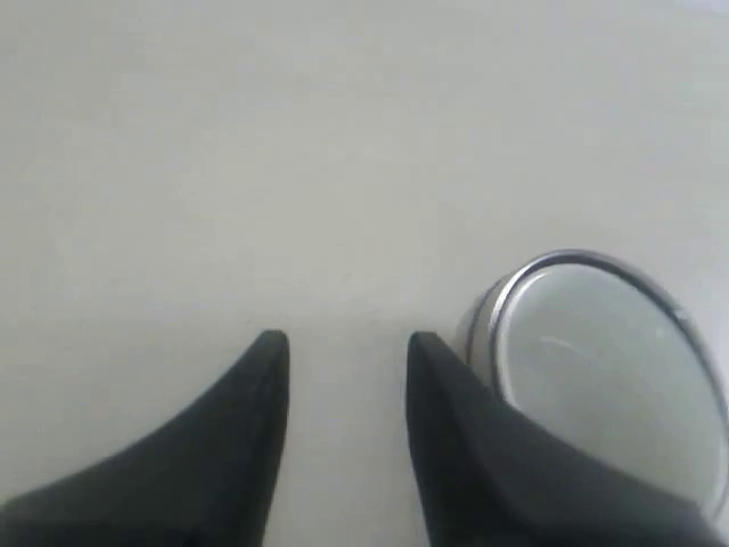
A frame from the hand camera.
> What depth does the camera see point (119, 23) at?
387 millimetres
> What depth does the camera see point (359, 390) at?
312 millimetres
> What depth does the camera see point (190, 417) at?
81 millimetres
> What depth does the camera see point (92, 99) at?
351 millimetres
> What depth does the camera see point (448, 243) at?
383 millimetres
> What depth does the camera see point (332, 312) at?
330 millimetres
